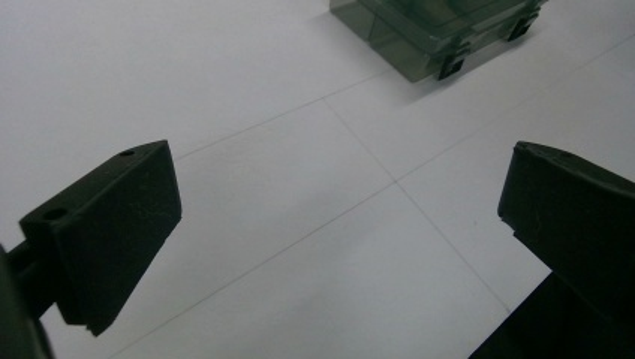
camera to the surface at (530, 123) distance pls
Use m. 0.286 meters
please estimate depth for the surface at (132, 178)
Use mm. 71 millimeters
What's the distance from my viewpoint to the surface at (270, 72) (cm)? 27.7 centimeters
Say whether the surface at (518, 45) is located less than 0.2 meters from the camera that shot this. no
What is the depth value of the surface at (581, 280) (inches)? 2.7 inches
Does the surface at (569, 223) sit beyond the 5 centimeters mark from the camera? yes
